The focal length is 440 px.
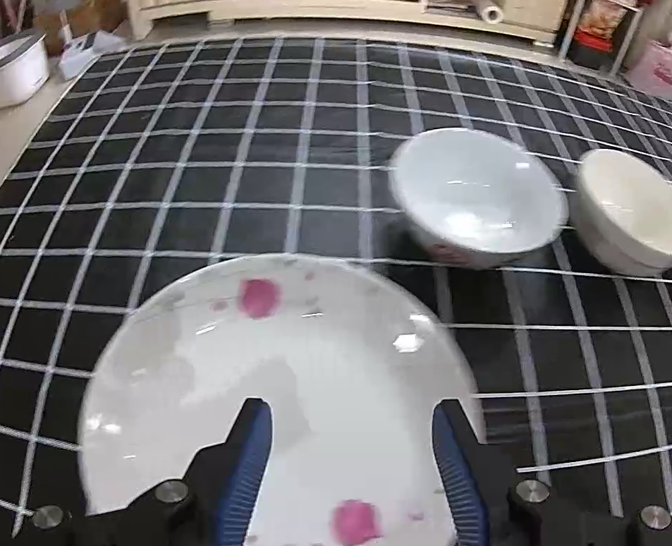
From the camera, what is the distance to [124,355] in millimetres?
199

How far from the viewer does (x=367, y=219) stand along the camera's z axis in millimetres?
310

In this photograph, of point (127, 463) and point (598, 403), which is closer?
point (127, 463)

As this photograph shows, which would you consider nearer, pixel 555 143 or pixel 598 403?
pixel 598 403

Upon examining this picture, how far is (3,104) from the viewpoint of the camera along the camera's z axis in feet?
3.792

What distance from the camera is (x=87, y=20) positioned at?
130.1 cm

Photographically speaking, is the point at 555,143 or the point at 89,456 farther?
the point at 555,143

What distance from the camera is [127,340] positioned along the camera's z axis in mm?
201

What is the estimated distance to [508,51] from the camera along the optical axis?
4.838ft

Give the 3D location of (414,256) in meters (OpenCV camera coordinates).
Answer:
(0.054, -0.011, 0.291)

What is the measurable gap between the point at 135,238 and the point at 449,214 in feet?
0.746

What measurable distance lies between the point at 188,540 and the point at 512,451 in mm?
204

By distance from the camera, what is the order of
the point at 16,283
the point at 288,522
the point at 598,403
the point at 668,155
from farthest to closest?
the point at 668,155
the point at 16,283
the point at 598,403
the point at 288,522

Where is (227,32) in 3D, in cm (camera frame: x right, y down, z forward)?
(-41.4, -91.2, 142.0)

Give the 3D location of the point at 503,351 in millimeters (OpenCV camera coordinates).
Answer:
(104, 48, 252)

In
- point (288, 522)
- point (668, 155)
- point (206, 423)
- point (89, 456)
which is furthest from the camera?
point (668, 155)

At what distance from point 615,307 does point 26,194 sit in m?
0.506

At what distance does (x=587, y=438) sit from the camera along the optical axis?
217 mm

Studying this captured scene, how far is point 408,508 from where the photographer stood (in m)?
0.179

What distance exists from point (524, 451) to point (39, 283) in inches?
13.57

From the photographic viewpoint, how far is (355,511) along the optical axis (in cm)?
18.4

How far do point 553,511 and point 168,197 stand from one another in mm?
323

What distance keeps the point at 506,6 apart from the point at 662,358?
167.4cm
